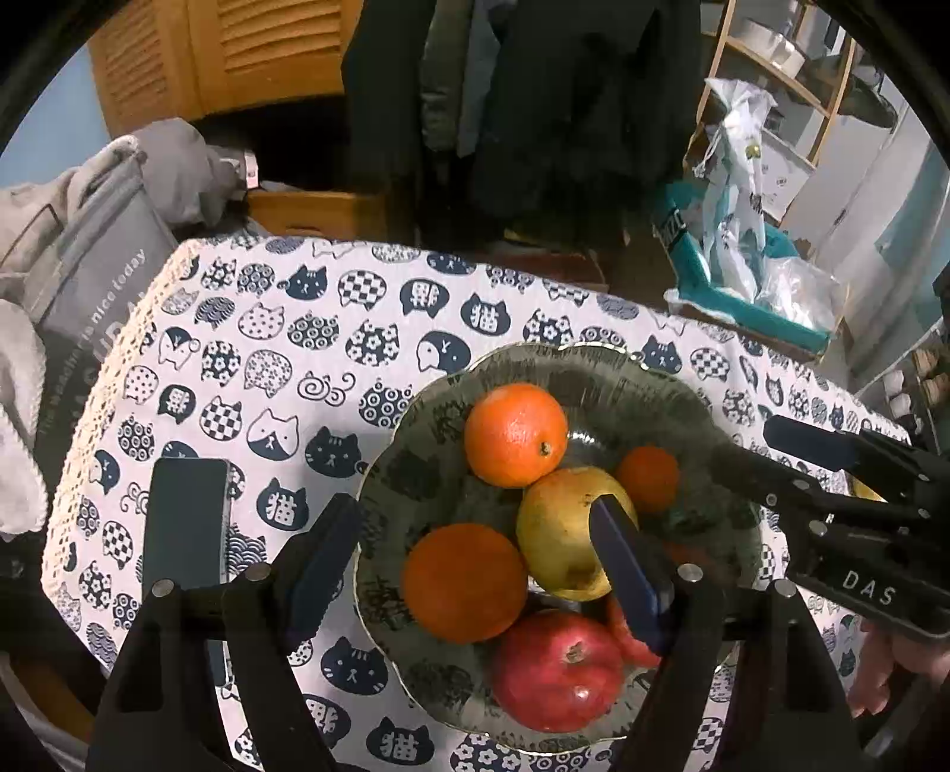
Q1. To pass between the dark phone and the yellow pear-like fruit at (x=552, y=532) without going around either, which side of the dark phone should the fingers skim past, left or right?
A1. Right

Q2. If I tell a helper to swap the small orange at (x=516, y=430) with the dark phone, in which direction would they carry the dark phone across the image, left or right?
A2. Right

